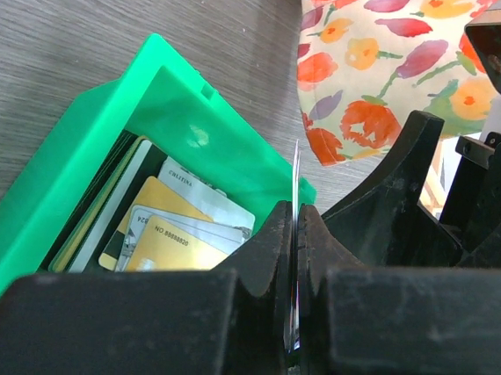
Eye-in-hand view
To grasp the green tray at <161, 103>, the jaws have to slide left.
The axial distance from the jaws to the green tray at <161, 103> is 6.2 centimeters.
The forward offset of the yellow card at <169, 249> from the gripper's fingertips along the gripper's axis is 2.0 centimeters.
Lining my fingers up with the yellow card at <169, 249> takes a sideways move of 7.2 centimeters left.
